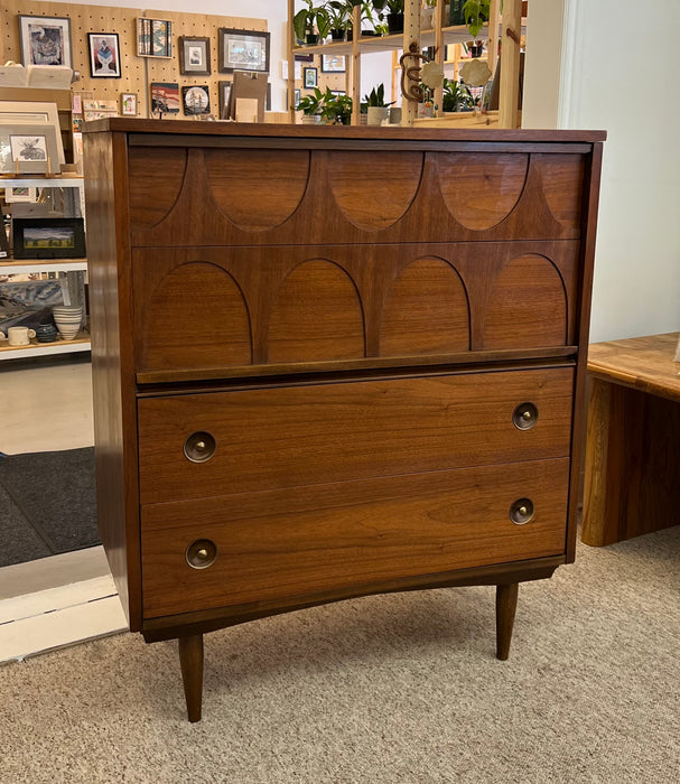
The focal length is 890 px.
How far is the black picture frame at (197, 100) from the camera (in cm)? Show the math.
Edge pixels: (196, 85), (196, 116)
Physical size ≈ 28.5 cm
Apparent size = 116 - 85 = 31 px
Depth = focal length * physical size / apparent size = 890 * 28.5 / 31 = 818.2 cm
